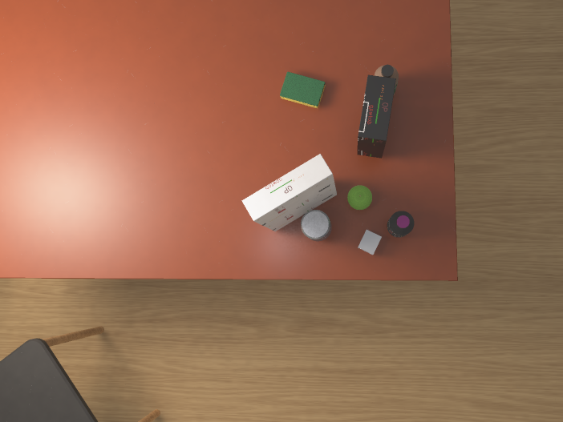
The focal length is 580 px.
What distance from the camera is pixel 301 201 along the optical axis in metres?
1.33

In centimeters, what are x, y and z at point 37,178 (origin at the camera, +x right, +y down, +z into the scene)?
(-69.1, -9.1, 165.7)

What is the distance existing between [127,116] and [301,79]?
0.50 meters

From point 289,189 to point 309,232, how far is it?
24.8 cm

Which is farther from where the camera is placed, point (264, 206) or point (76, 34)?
point (76, 34)

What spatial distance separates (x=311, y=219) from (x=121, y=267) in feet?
1.82

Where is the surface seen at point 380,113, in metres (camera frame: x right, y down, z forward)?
(0.230, -0.227, 1.338)

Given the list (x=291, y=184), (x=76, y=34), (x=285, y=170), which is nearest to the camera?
(x=291, y=184)

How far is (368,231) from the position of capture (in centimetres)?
149.4

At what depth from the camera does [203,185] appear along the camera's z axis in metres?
1.60

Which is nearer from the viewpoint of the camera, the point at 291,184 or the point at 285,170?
the point at 291,184

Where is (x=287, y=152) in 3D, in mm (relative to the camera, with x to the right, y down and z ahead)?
(17, -160, 1577)

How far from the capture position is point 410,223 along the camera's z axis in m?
1.41

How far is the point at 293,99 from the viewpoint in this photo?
1.56m

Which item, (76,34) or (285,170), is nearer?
(285,170)

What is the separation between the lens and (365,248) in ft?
4.89

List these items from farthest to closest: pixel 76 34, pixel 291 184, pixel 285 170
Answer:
pixel 76 34
pixel 285 170
pixel 291 184

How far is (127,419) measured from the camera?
2199 millimetres

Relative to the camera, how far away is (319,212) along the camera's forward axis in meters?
1.44

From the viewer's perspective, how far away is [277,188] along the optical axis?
1.22 meters

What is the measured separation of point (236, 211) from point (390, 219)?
422 millimetres

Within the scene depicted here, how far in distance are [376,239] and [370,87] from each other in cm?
39.0

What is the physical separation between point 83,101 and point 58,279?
904mm
